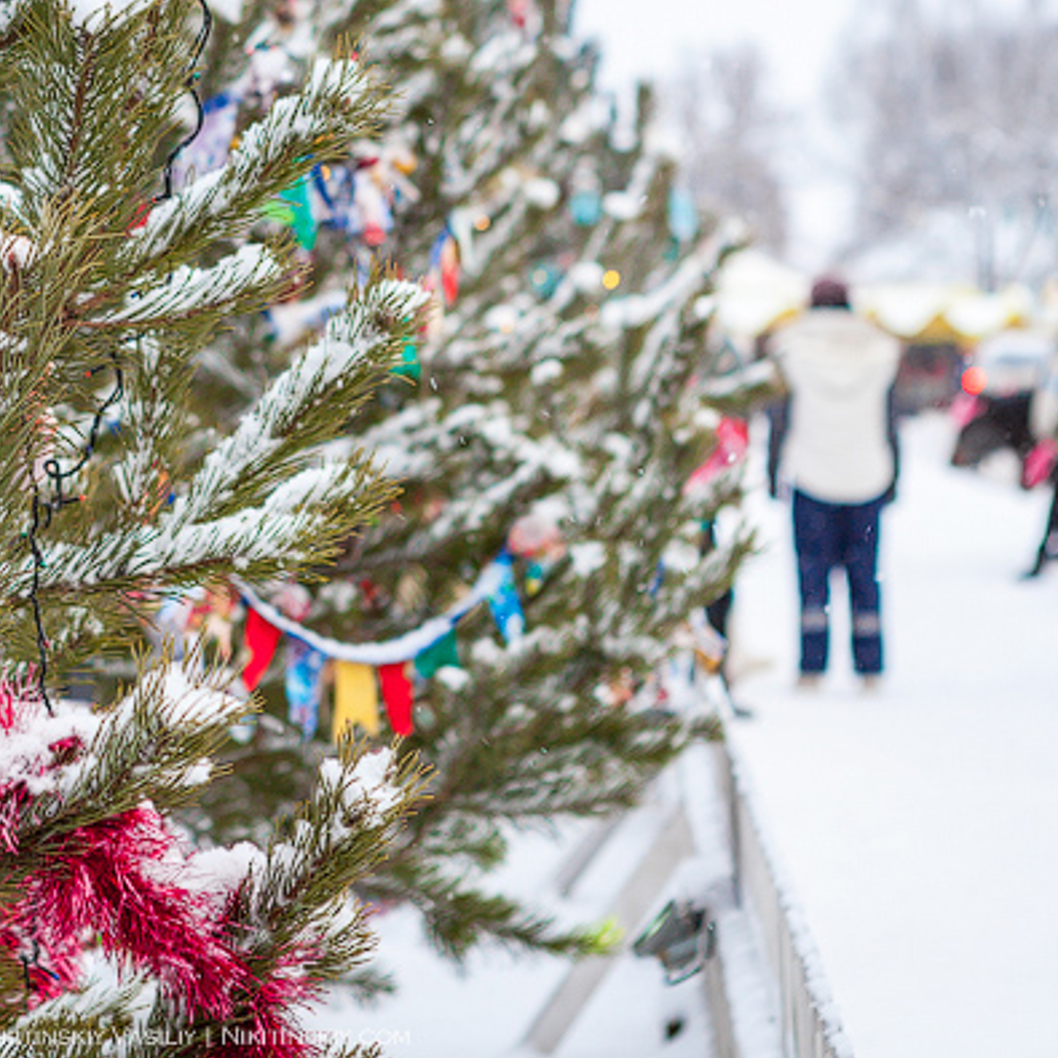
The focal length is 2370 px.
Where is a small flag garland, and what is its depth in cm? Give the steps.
Position in the image: (368, 665)
Edge pixels: (239, 676), (520, 620)
Apparent size = sqrt((520 - 239)^2 + (676 - 620)^2) = 287 px
Physical size: about 35.4 cm
Depth = focal length * physical size / apparent size = 2370 * 35.4 / 287 = 292.3 cm
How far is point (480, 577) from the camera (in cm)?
321.9
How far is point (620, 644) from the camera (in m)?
3.382
